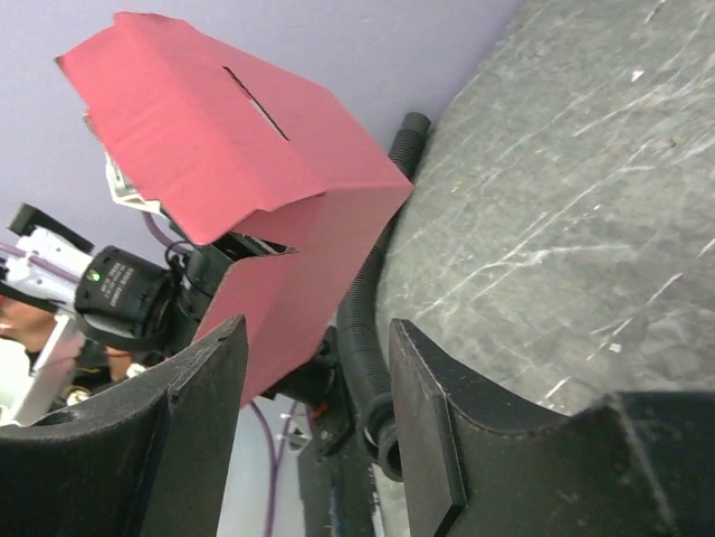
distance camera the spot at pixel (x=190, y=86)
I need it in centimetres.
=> It's about 13.9 centimetres away.
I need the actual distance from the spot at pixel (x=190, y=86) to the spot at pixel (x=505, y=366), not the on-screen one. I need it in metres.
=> I'd say 0.346 metres.
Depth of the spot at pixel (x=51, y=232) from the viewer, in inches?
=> 18.8 inches.
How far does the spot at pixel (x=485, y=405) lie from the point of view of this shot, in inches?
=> Around 3.1 inches.
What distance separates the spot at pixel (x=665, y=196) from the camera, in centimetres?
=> The spot at pixel (x=665, y=196) sits about 35.7 centimetres away.
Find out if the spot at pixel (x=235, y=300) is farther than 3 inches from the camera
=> Yes.
